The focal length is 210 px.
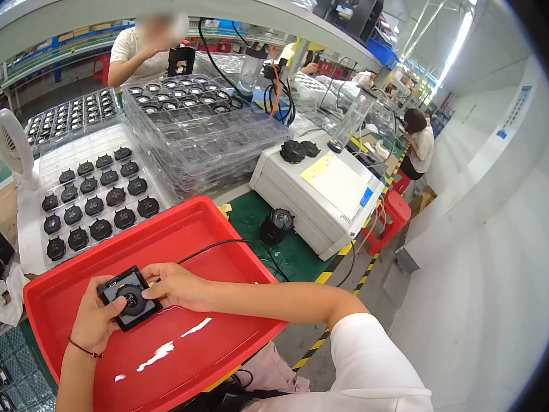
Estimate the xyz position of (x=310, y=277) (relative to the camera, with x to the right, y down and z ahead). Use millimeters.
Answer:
(89, 168, 479)

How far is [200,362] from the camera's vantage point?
0.815 feet

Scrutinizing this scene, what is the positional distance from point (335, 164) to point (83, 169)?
0.67 meters

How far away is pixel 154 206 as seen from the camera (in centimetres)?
38.9

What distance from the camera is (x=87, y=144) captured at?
0.41 metres

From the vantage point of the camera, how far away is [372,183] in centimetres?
58.1

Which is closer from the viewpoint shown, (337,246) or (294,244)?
(337,246)

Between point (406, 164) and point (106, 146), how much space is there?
2492mm

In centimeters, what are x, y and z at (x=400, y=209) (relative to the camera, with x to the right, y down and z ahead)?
(100.9, 1.8, 146.6)

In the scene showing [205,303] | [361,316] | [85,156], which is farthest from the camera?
[85,156]

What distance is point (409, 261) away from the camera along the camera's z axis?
173.9cm

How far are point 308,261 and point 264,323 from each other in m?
0.21

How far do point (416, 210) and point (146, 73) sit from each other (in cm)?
277.4

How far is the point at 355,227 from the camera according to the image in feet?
1.40

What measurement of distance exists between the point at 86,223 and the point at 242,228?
14.14 inches

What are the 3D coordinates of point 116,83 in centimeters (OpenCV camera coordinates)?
(-64.0, -53.0, 58.8)

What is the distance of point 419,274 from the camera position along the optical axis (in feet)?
5.78

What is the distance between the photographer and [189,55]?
2.140 ft

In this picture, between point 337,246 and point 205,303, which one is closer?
point 205,303

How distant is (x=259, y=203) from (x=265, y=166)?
0.10 m

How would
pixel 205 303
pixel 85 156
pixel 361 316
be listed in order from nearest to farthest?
pixel 361 316 < pixel 205 303 < pixel 85 156

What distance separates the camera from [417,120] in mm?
1673

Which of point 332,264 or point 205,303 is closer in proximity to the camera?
point 205,303
